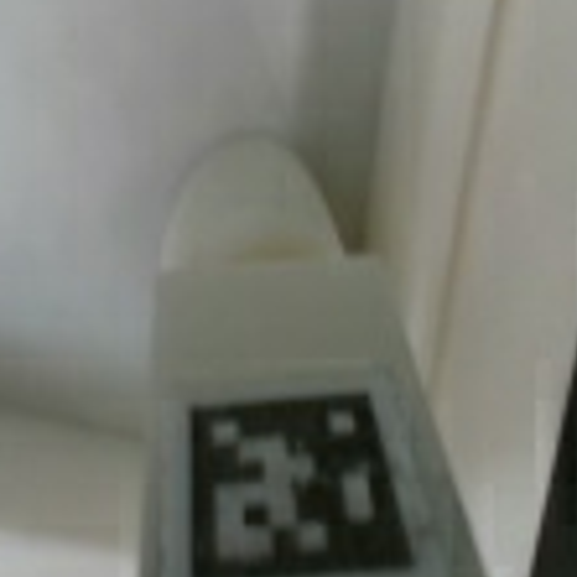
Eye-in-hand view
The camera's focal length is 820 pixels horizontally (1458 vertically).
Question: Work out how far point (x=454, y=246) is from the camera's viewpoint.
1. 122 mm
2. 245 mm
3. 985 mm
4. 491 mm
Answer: 1

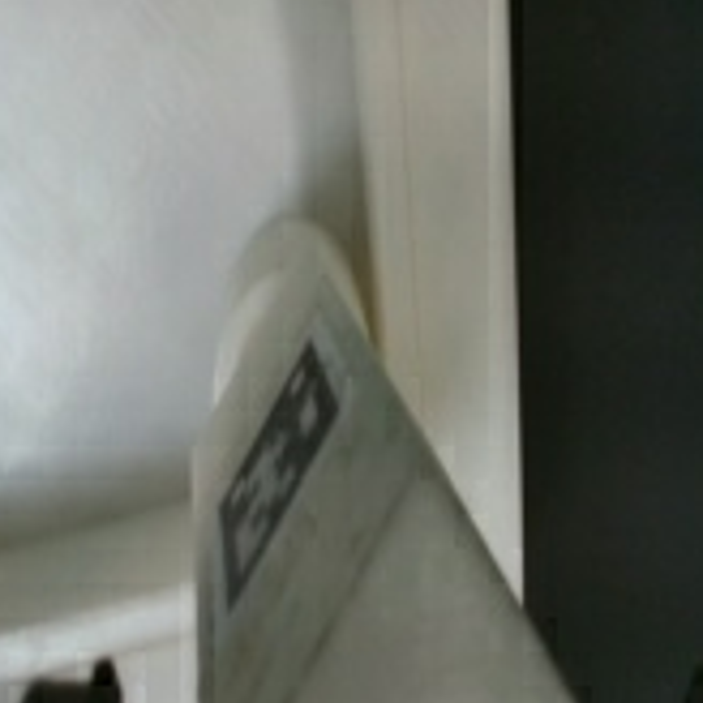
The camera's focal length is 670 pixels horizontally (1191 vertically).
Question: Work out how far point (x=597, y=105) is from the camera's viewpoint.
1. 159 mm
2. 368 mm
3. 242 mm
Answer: 1

